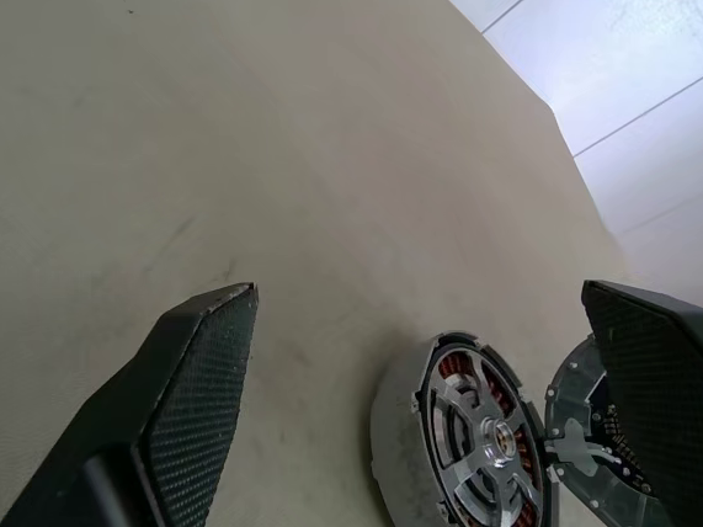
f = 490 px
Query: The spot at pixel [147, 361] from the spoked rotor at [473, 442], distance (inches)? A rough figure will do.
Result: About 6 in, straight-line.
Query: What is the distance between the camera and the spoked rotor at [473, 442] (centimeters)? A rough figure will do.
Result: Approximately 18 cm.
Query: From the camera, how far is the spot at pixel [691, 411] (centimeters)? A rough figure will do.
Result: That's 7 cm.
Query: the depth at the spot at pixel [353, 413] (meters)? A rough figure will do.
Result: 0.18 m.
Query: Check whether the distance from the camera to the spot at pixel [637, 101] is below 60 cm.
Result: No
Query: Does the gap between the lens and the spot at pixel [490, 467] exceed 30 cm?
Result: No
